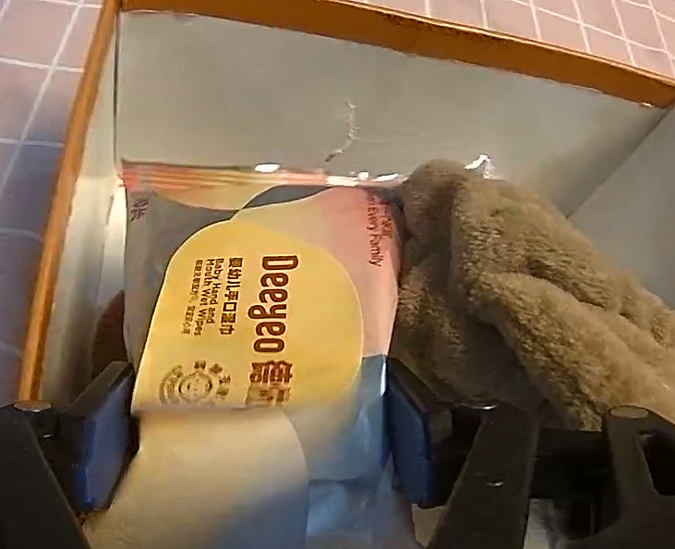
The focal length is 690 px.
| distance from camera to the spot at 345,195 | 5.9 in |
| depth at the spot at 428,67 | 8.9 in |
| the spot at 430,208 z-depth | 6.0 in |
